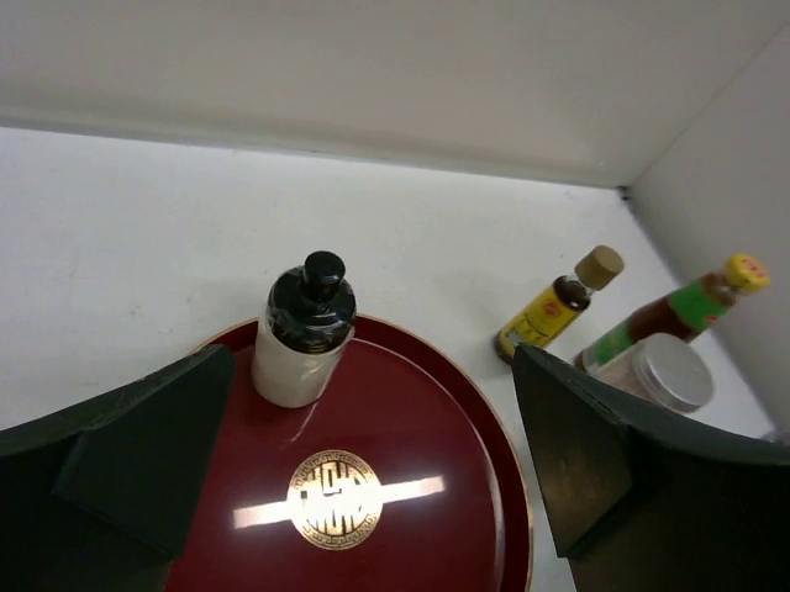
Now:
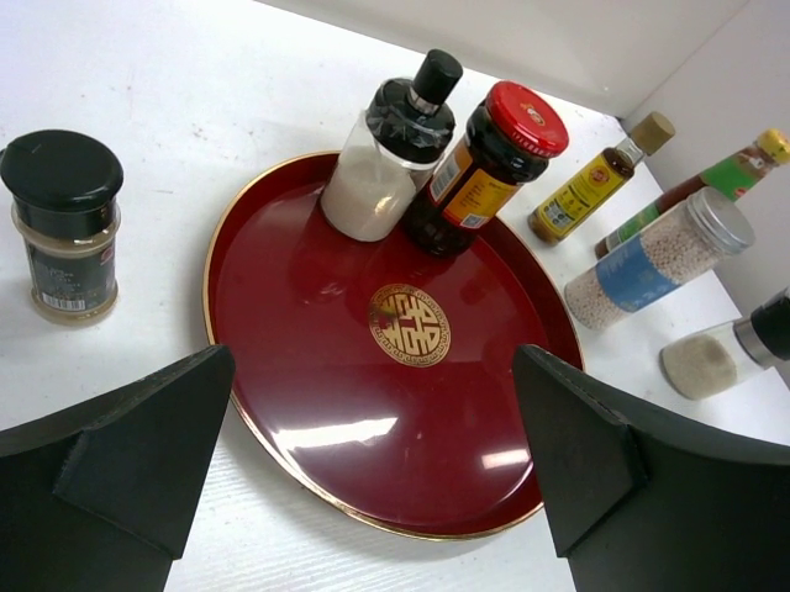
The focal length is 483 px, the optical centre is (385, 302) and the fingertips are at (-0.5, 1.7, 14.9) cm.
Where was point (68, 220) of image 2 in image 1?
out of view
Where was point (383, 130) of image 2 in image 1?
[276, 329]
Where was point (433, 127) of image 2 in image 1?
[326, 322]
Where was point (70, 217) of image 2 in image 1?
out of view
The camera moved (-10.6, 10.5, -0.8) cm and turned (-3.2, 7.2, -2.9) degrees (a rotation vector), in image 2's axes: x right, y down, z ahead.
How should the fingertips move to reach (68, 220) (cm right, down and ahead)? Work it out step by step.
Same point in image 1: out of view, so can't triangulate
Depth ≈ 19.1 cm
Right of the camera ≈ -12.7 cm
Down from the camera ≈ -3.3 cm
From the fingertips = (right, down, depth) - fingertips = (-12.7, -3.3, 19.1) - (-0.5, 1.7, 14.9) = (-12.2, -5.0, 4.2) cm
If I closed now, would that point be between the fingertips? no
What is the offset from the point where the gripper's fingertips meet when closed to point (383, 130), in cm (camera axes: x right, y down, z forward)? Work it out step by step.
Same point in image 1: (276, 329)
Lens distortion: small
Without the rotation = (276, 329) rotated by (3.2, -7.2, 2.9) degrees = (210, 295)
Disparity in x = 210 - 383 = -173 px
Pixels from centre = 210 - 385 = -175 px
Depth = (focal length · move right - pixels from centre · move ahead) / disparity = (483 · (-10.6) - (-175) · (-0.8)) / (-173) = (-5119.8 - 140) / (-173) = -5259.8 / (-173) = 30.4 cm
Right of the camera = (x - centre x) · depth / focal length = (383 - 385) · 30.4 / 483 = -0.1 cm
Down from the camera = (y - centre y) · depth / focal length = (130 - 302) · 30.4 / 483 = -10.8 cm
From the fingertips = (right, down, depth) - fingertips = (-0.1, -10.8, 30.4) - (-0.5, 1.7, 14.9) = (0.4, -12.5, 15.5) cm
If I closed now, would that point be between the fingertips? no
